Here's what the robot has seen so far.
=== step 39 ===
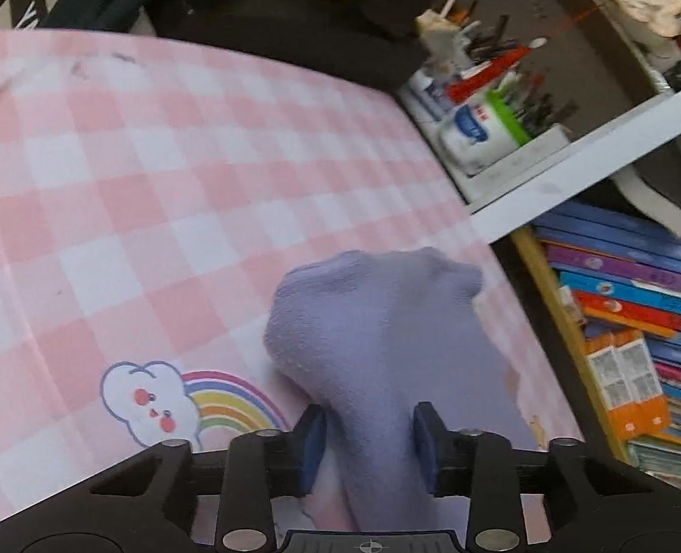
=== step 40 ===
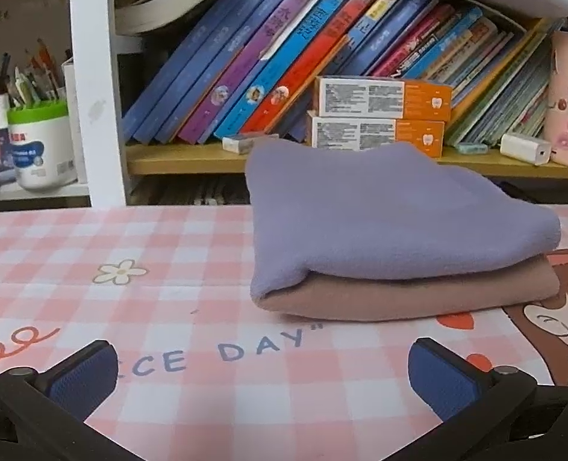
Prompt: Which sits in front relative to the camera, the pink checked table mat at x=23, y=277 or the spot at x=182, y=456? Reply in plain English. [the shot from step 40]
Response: Between the pink checked table mat at x=23, y=277 and the spot at x=182, y=456, the one more in the foreground is the spot at x=182, y=456.

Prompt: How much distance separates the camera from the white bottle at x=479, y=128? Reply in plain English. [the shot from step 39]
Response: Seen from the camera, the white bottle at x=479, y=128 lies at a depth of 20.0 inches.

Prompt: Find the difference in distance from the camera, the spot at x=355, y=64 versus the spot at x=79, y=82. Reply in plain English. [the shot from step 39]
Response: The distance from the camera to the spot at x=355, y=64 exceeds that to the spot at x=79, y=82 by 9.5 inches.

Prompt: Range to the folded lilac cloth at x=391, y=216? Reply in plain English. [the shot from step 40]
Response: The folded lilac cloth at x=391, y=216 sits 10.3 inches from the camera.

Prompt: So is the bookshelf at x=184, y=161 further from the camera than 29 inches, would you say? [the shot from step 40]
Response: No

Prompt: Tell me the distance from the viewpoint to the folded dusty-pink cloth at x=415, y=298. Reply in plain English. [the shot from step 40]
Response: Seen from the camera, the folded dusty-pink cloth at x=415, y=298 lies at a depth of 9.8 inches.

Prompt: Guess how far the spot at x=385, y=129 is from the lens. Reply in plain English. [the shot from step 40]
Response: The spot at x=385, y=129 sits 17.8 inches from the camera.

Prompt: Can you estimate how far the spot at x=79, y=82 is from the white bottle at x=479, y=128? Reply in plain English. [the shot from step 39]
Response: Going straight from the white bottle at x=479, y=128 to the spot at x=79, y=82 covers 18.4 inches.

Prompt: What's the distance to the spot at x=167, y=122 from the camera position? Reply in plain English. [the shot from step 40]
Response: Along the camera's viewing axis, the spot at x=167, y=122 is 19.3 inches out.

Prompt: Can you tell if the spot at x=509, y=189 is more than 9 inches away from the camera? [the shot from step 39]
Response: Yes

